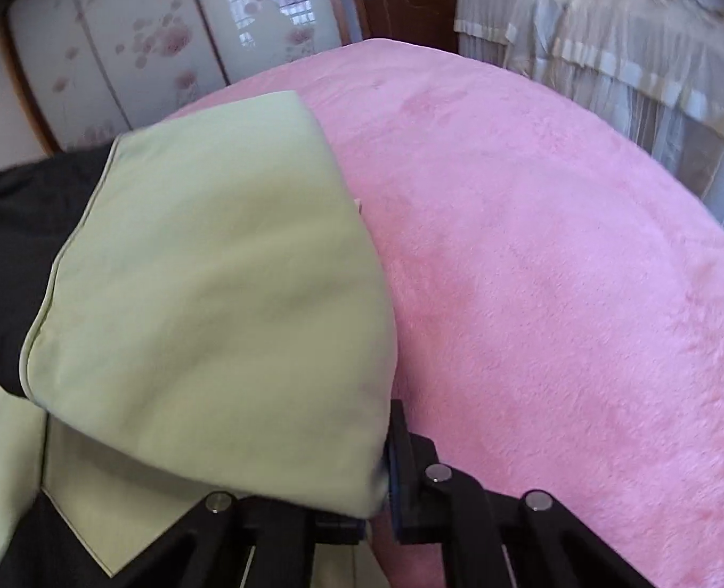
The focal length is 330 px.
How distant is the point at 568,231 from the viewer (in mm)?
177

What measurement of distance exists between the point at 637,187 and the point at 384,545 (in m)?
0.323

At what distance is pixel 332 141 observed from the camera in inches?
13.02

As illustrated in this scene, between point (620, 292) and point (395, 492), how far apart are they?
165mm

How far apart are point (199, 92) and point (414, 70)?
67.00 inches

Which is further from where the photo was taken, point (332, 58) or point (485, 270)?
point (332, 58)

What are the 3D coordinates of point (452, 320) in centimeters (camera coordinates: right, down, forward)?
(4.5, 1.3, 15.7)

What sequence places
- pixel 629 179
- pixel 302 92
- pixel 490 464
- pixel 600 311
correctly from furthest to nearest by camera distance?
1. pixel 302 92
2. pixel 629 179
3. pixel 600 311
4. pixel 490 464

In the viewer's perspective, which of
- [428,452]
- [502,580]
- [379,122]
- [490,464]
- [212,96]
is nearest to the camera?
[502,580]

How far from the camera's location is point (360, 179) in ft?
0.859

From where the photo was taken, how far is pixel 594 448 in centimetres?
10.2

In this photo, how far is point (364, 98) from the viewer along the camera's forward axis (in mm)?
424

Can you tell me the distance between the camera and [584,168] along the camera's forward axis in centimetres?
22.4

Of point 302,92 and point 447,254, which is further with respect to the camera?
point 302,92

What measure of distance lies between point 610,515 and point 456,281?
14.2cm

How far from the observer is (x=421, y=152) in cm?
27.4

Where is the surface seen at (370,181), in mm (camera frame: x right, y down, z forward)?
(6, -92, 256)

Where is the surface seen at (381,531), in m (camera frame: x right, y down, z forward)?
(0.007, 0.094, 0.104)

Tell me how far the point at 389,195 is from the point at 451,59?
531 mm

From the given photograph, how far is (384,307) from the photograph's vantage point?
0.127m

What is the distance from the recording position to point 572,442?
0.349 feet

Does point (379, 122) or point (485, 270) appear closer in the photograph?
point (485, 270)

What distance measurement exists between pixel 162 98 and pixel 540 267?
2.242 meters
